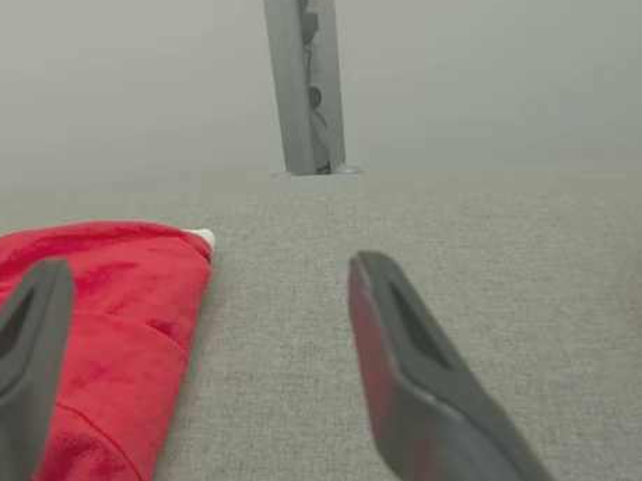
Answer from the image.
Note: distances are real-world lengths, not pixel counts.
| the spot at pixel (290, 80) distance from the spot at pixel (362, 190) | 31.7 cm |
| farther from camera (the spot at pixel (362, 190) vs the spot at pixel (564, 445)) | the spot at pixel (362, 190) |
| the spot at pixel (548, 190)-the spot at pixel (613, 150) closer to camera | the spot at pixel (548, 190) |
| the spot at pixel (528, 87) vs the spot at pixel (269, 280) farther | the spot at pixel (528, 87) |
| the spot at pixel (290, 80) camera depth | 74.8 cm |
